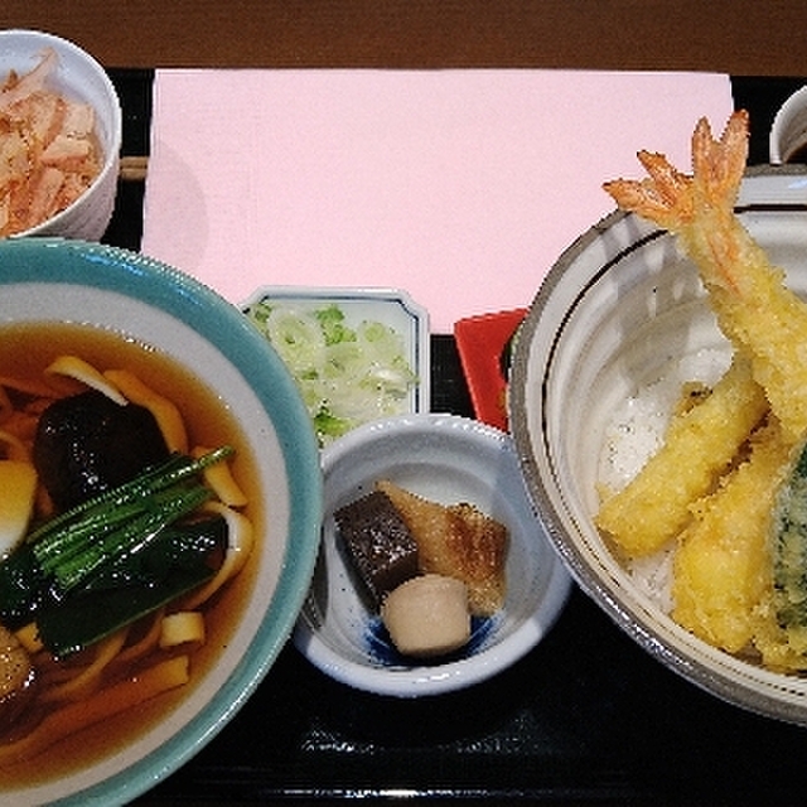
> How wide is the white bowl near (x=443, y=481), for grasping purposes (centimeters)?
About 9.0 centimeters
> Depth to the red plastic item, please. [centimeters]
About 58.4 centimeters
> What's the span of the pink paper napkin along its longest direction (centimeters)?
About 22.7 centimeters
